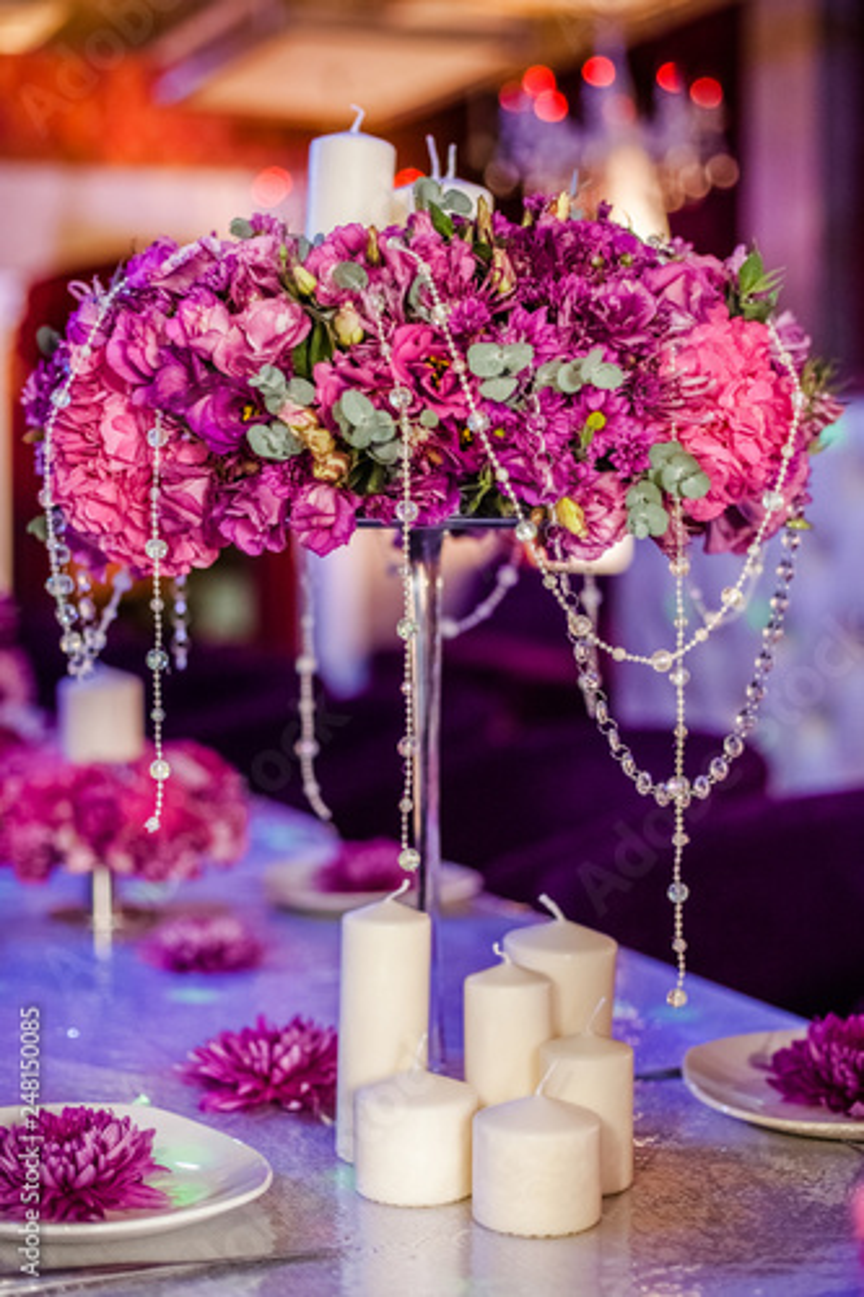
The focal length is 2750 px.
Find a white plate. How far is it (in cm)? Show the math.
Location: (325, 901)
Endpoints: (265, 888), (481, 885)
Apparent span = √((481 - 265)² + (888 - 885)²) = 216 px
True span ≈ 20.9 cm
Depth = focal length × true span / apparent span = 2750 × 20.9 / 216 = 266.1 cm
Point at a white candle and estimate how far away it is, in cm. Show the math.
Location: (380, 999)
Endpoints: (351, 1160), (406, 883)
Apparent span = √((406 - 351)² + (1160 - 883)²) = 282 px
True span ≈ 18.5 cm
Depth = focal length × true span / apparent span = 2750 × 18.5 / 282 = 180.4 cm
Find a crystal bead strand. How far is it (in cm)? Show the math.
Location: (156, 605)
Endpoints: (156, 413), (156, 828)
Apparent span = 828 - 413 = 415 px
True span ≈ 26.9 cm
Depth = focal length × true span / apparent span = 2750 × 26.9 / 415 = 178.3 cm
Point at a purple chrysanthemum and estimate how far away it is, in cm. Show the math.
Location: (268, 1067)
Endpoints: (182, 1072), (336, 1064)
Apparent span = √((336 - 182)² + (1072 - 1064)²) = 154 px
True span ≈ 10.7 cm
Depth = focal length × true span / apparent span = 2750 × 10.7 / 154 = 191.1 cm
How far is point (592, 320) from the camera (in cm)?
173.1
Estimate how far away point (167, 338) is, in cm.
175.8
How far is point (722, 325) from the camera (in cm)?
177.3
